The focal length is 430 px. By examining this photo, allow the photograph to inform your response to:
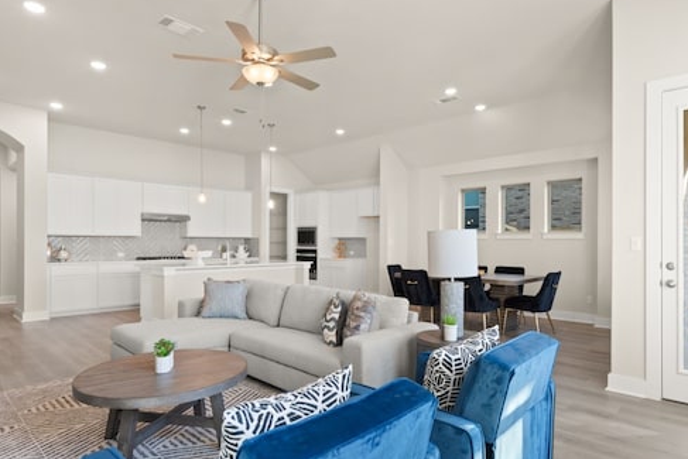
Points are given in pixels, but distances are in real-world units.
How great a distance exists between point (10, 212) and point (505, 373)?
31.7 ft

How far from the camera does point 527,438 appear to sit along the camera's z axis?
5.53 feet

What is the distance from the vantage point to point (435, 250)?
267 centimetres

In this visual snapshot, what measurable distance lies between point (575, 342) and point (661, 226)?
7.16ft

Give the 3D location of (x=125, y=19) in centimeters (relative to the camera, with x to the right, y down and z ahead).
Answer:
(-189, -182, 391)

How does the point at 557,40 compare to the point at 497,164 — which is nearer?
the point at 557,40

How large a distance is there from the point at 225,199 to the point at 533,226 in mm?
5854

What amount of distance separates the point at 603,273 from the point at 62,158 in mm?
8515

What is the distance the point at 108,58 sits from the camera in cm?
473

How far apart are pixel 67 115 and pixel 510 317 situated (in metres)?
7.39

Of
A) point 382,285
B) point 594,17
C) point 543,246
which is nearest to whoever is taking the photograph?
point 594,17

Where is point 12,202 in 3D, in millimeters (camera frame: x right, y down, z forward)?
(-6156, -482, 8327)

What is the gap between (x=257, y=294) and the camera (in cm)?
426

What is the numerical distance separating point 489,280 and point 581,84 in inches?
104

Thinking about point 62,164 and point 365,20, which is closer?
point 365,20

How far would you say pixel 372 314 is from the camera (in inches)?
125

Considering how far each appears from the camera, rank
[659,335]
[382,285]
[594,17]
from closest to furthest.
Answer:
[659,335] → [594,17] → [382,285]

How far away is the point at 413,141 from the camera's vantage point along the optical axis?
753 centimetres

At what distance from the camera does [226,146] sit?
8836 mm

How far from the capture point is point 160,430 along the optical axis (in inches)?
100

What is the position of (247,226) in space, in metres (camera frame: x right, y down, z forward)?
(-2.02, -0.04, 9.29)

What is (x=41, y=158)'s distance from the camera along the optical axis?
6.58 meters

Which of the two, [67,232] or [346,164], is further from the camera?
[346,164]
